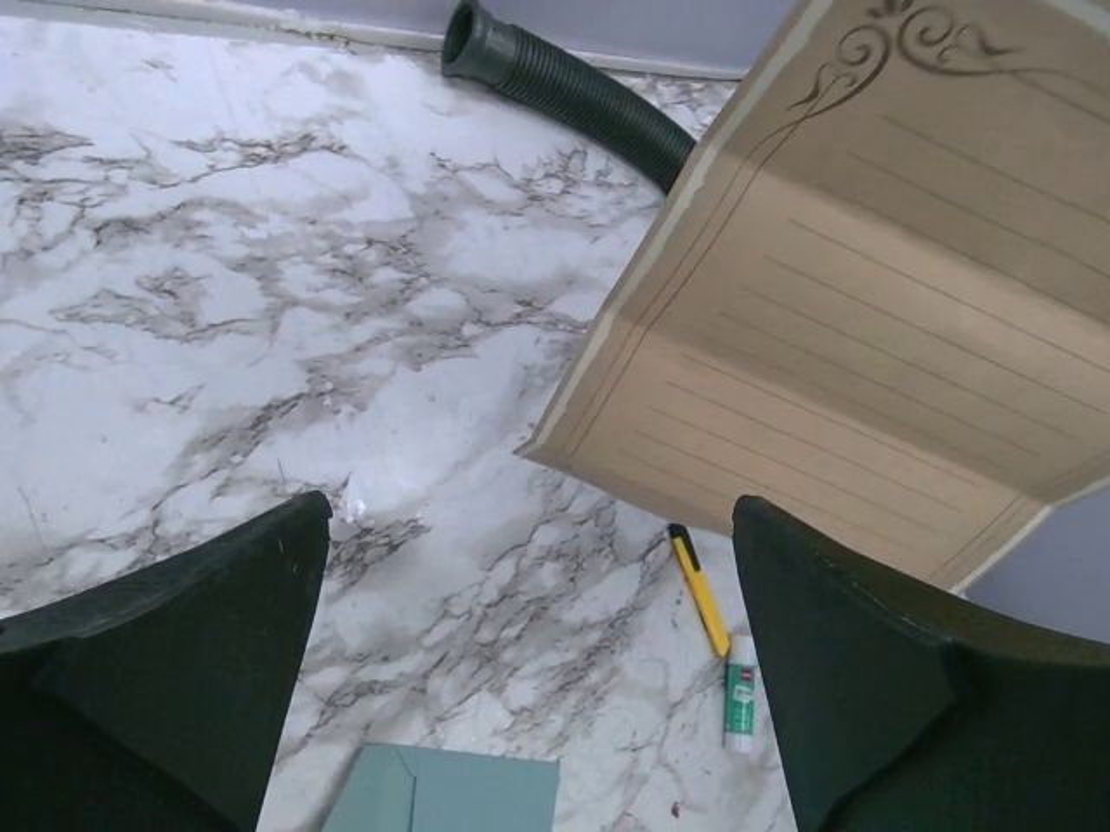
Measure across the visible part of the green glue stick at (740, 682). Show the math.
Real size ≈ 8.1 cm
Endpoints: (738, 751), (743, 635)
Size in the image = √((743 − 738)² + (751 − 635)²) = 116 px
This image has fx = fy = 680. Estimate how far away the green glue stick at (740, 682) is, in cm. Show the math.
Depth = focal length × real size / size in the image = 680 × 8.1 / 116 = 47.5 cm
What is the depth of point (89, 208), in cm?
35.2
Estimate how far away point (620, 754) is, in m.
0.446
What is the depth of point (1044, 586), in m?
0.696
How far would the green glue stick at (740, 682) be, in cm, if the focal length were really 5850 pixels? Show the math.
Depth = focal length × real size / size in the image = 5850 × 8.1 / 116 = 408.5 cm
